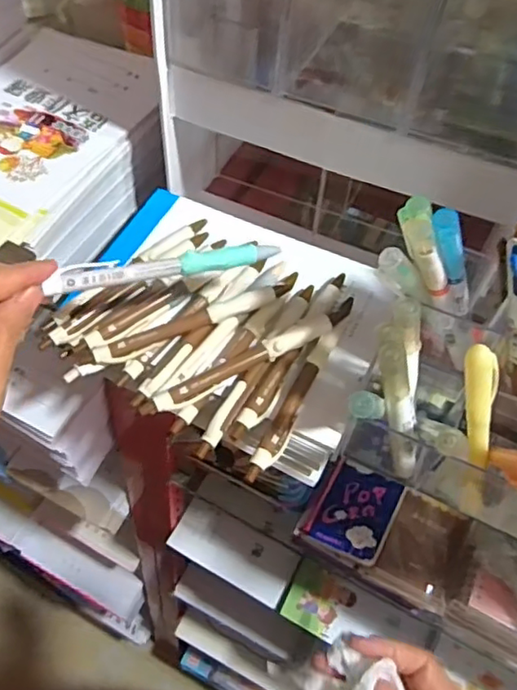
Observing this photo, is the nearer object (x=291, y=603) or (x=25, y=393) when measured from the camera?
(x=25, y=393)

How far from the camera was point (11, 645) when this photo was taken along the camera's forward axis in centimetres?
123.9

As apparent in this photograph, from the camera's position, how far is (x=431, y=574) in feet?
1.623

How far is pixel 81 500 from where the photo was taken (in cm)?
68.1

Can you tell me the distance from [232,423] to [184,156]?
9.15 inches

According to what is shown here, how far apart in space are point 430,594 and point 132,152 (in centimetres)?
42.7

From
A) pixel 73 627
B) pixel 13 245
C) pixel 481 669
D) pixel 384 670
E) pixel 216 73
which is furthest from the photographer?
pixel 73 627

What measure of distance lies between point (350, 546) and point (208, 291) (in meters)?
0.255

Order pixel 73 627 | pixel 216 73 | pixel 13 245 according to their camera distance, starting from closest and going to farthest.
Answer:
pixel 13 245 < pixel 216 73 < pixel 73 627

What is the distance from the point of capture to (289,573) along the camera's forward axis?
67.8 centimetres

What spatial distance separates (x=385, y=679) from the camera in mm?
343

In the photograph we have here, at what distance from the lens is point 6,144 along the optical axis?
0.432 metres

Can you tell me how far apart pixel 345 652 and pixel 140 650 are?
42.15 inches

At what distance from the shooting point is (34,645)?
124.7 cm

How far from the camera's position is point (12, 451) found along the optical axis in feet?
2.322

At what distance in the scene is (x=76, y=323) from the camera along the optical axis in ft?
1.268

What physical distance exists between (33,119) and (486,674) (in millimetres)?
674

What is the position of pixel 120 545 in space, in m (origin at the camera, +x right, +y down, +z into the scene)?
(-0.210, 0.301, 0.881)

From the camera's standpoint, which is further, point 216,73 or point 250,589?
point 250,589

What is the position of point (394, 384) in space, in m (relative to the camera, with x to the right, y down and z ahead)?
(0.069, 0.020, 0.316)

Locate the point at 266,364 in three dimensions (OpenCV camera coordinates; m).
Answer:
(0.004, 0.012, 0.380)

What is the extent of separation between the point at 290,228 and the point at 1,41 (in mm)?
292

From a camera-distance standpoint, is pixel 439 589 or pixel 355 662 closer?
pixel 355 662
